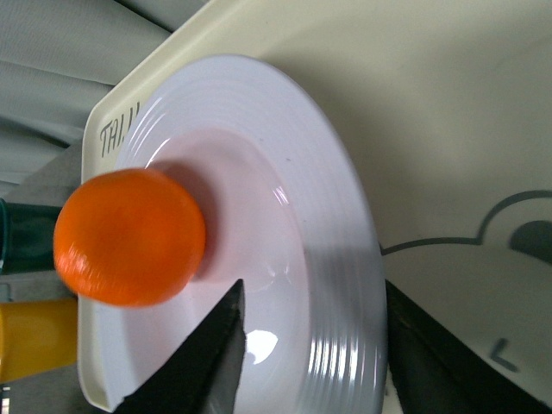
- camera to pixel (75,25) distance pls
Measure in cm. Return JSON.
- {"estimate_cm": 21.6}
- Pixel (332,115) from pixel (375,102), distance, in cm? Return JSON.
- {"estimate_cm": 2.1}
- Out of pixel (467,72) and pixel (332,115), which one is the farther away? Return JSON.
- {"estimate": "pixel (332,115)"}
- Which sits in front relative to the camera, pixel (325,95) or pixel (403,304)? Return JSON.
- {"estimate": "pixel (403,304)"}
- How far off is pixel (65,32) from whoever took this picture, in cm? Return JSON.
- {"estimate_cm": 21.7}
